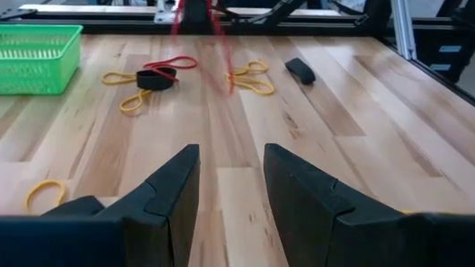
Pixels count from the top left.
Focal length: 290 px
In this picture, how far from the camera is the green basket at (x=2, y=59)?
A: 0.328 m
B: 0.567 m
A
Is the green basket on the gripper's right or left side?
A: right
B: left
B
